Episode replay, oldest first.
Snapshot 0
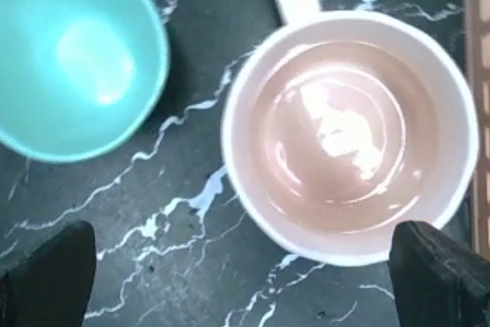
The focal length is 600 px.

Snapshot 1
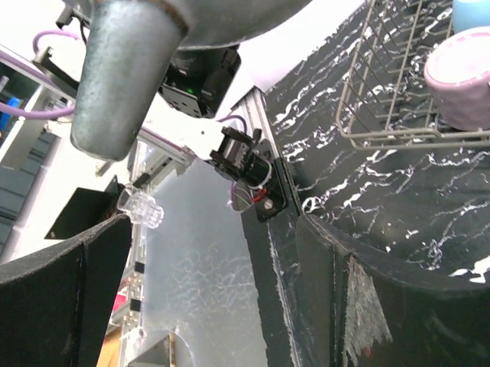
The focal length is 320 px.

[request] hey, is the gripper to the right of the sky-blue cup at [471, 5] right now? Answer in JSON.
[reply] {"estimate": false}
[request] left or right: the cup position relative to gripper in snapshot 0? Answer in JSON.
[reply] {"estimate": "right"}
